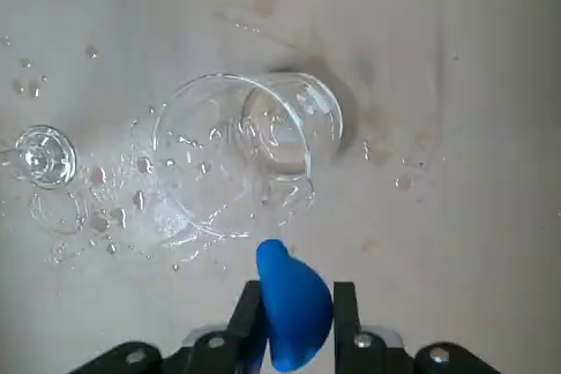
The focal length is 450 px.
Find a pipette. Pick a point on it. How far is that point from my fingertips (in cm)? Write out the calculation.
Where the fingertips would meet: at (301, 302), depth ≈ 15.6 cm
Pipette: at (292, 306), depth ≈ 13.6 cm
Ahead = object depth - fingertip depth = 13.6 - 15.6 = -2.0 cm
Right of the fingertips ≈ -0.2 cm
Down from the fingertips ≈ -0.6 cm
Straight-line distance = √(ahead² + right² + down²) = √((-2.0)² + (-0.2)² + (-0.6)²) = 2.1 cm
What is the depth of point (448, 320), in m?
0.365
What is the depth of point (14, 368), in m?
0.473
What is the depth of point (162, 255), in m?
0.407
